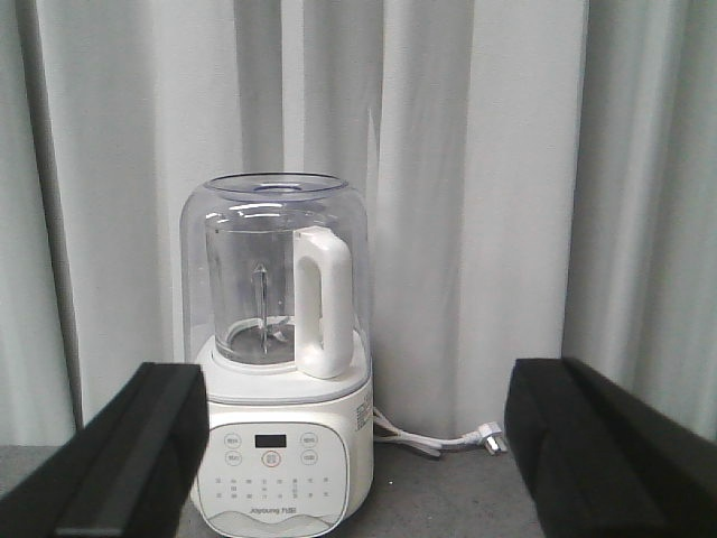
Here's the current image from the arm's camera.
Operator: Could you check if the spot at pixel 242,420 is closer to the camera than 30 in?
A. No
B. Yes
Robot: B
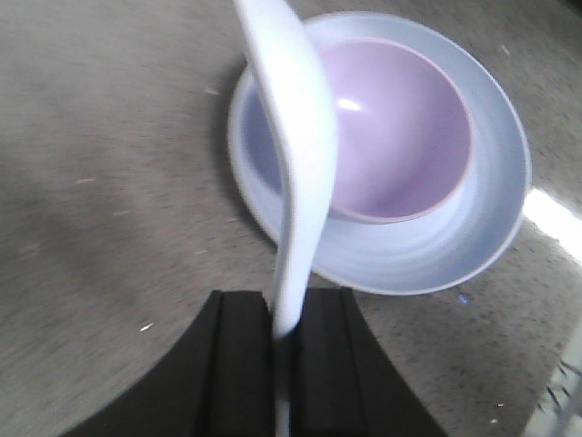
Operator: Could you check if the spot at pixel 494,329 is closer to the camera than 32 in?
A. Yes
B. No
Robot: A
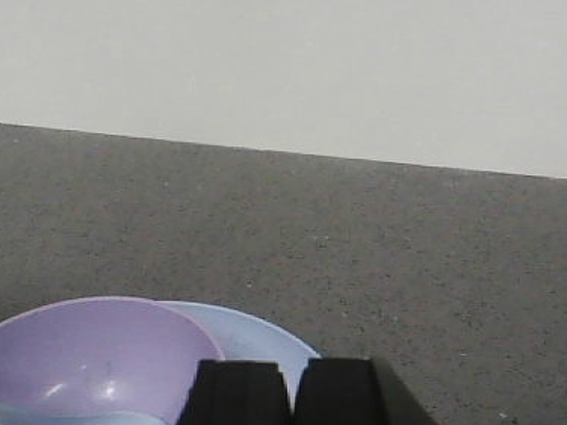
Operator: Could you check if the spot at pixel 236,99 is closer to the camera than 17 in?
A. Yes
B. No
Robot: B
